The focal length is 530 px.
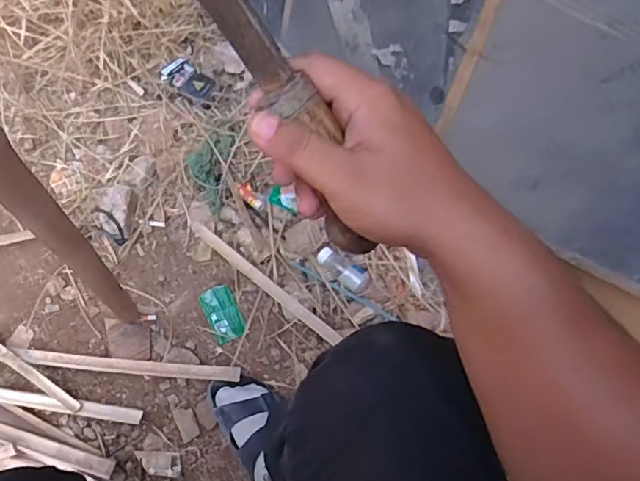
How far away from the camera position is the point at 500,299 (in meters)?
0.312

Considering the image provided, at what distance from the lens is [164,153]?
1.011 metres

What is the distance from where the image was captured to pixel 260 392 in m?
0.824

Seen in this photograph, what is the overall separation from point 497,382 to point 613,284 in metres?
0.586

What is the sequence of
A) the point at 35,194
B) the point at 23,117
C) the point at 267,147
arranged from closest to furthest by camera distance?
1. the point at 267,147
2. the point at 35,194
3. the point at 23,117

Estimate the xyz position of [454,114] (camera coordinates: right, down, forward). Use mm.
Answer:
(181, -172, 835)

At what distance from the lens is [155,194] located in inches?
39.51

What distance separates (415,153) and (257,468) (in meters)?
0.591

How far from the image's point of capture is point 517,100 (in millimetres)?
772

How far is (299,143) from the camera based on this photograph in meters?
0.292

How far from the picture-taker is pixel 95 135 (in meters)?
1.033

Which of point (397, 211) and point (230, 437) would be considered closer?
point (397, 211)

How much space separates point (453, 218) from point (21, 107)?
3.346ft

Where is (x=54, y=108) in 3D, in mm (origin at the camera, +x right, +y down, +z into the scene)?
(-538, -268, 1041)

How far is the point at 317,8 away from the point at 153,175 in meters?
0.411

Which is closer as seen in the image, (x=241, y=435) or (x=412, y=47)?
(x=241, y=435)

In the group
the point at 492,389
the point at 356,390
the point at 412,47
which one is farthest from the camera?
the point at 412,47

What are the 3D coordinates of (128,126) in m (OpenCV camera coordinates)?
(-0.385, -0.226, 1.045)

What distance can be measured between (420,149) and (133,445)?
0.690 meters

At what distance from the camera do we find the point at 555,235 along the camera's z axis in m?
0.831

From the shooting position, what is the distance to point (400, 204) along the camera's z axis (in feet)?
0.979

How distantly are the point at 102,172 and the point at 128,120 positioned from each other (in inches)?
4.72

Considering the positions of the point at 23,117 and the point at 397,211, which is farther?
the point at 23,117
